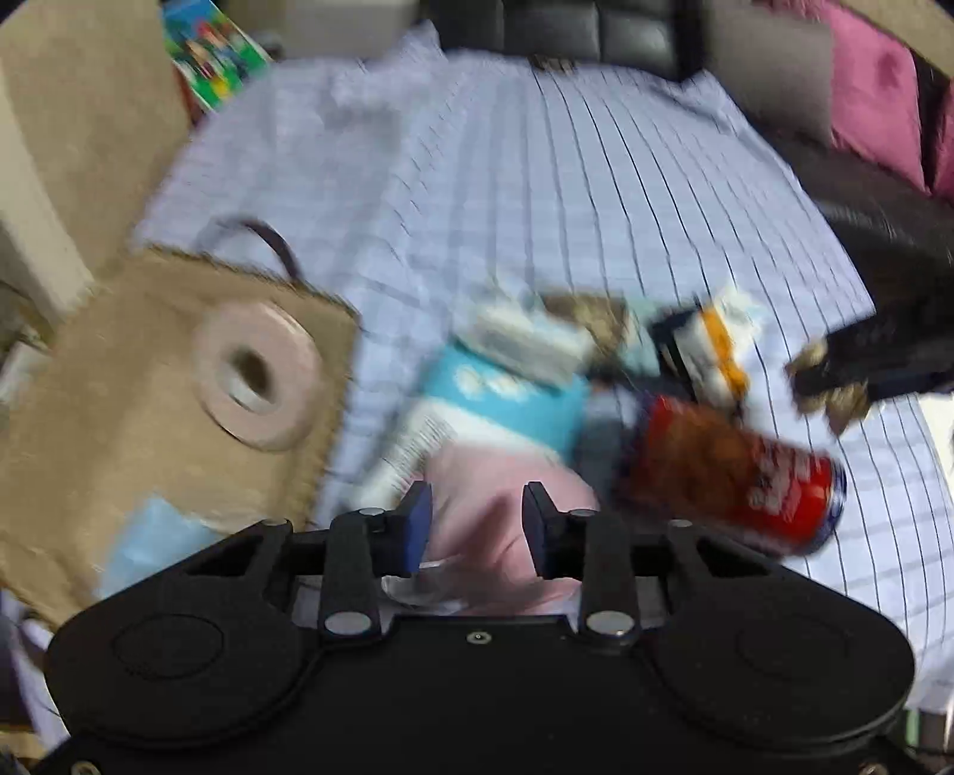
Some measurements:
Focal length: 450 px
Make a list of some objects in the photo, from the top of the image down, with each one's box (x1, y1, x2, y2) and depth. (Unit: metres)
beige tape roll: [194, 302, 321, 451], 0.253 m
red can: [621, 396, 847, 554], 0.235 m

